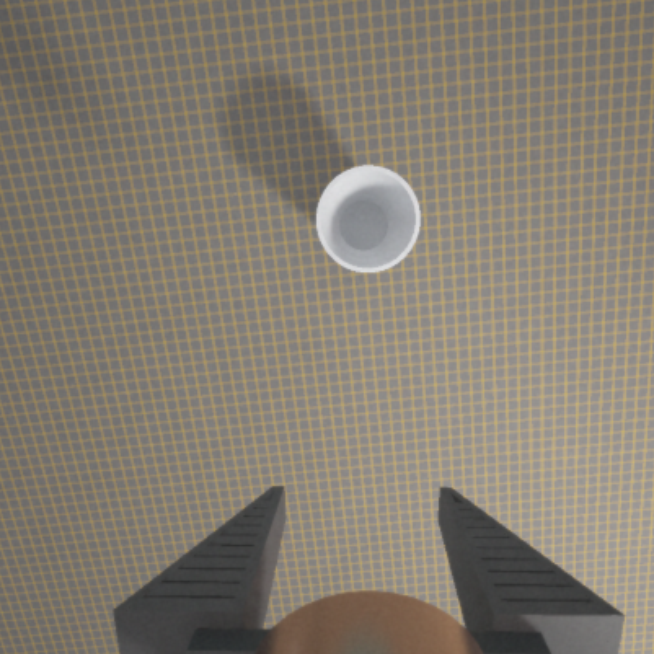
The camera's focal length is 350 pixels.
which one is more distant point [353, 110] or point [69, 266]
point [69, 266]
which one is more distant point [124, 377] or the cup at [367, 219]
point [124, 377]
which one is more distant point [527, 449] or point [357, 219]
point [527, 449]
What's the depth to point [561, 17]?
263 mm
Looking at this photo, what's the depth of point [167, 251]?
334 mm
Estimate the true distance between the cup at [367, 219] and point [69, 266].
281 mm
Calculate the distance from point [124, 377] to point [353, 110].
333 mm
